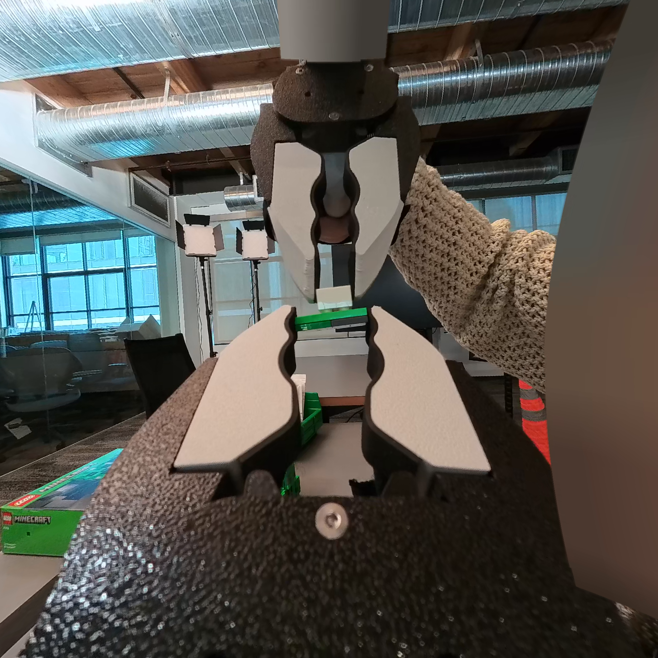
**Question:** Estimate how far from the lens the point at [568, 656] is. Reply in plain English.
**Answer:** The point at [568, 656] appears at a camera distance of 36 mm.

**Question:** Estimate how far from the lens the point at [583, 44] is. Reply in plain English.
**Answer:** The point at [583, 44] appears at a camera distance of 2029 mm.

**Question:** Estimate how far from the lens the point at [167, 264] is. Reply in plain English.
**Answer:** The point at [167, 264] appears at a camera distance of 4270 mm.

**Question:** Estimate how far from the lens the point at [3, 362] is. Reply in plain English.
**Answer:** The point at [3, 362] appears at a camera distance of 2643 mm.

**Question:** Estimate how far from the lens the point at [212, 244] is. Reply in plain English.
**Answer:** The point at [212, 244] appears at a camera distance of 2046 mm.

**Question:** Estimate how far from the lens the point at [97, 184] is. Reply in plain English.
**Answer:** The point at [97, 184] appears at a camera distance of 2933 mm.

